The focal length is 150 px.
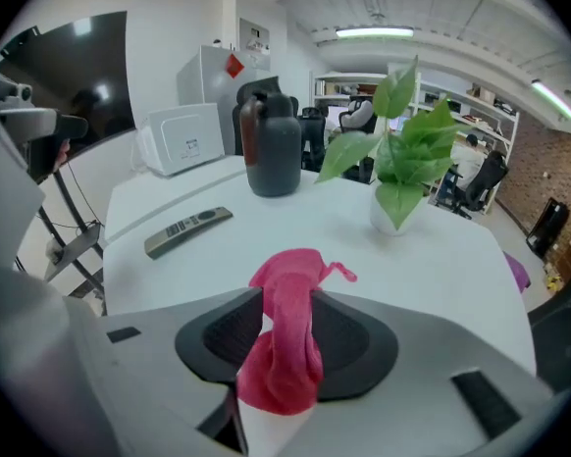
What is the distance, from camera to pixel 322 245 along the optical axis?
22.6cm

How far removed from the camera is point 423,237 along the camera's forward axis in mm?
220

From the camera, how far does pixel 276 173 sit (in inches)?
11.86

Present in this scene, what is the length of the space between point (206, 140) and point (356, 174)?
4.371ft

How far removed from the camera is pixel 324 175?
14.8 centimetres

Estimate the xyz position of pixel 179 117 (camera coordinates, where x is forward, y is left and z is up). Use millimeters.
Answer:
(397, 403, 407)

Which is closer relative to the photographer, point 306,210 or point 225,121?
point 306,210

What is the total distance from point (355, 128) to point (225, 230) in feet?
4.528

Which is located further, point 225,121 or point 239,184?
point 225,121

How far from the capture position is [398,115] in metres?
0.099

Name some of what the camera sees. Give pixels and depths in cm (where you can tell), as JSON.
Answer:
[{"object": "cloth", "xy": [285, 291]}, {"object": "remote", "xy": [187, 230], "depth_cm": 23.8}]

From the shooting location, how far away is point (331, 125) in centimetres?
171.9

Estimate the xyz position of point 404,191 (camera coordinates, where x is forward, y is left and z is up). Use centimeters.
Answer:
(15.8, -15.6, 4.6)

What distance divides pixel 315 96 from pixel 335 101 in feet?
1.473

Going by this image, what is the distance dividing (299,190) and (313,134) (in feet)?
5.908

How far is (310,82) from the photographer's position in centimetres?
194.8

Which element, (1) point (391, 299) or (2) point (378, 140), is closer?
(2) point (378, 140)

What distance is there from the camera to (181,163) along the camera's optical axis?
491mm
